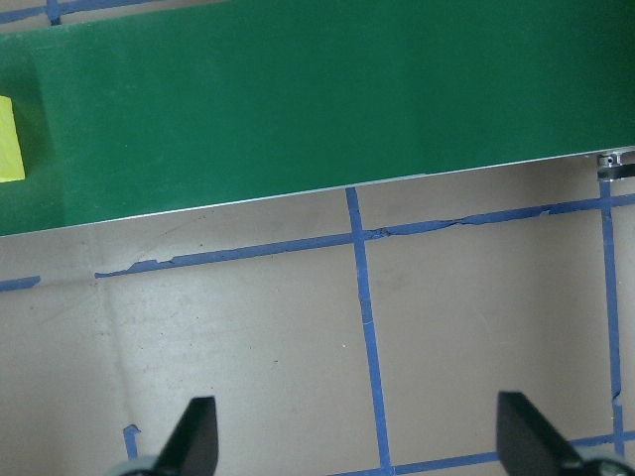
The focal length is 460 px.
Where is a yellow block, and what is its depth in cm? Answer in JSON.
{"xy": [12, 169], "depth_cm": 35.5}
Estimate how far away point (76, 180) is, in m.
0.361
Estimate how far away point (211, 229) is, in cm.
43.4
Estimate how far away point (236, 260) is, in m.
0.438
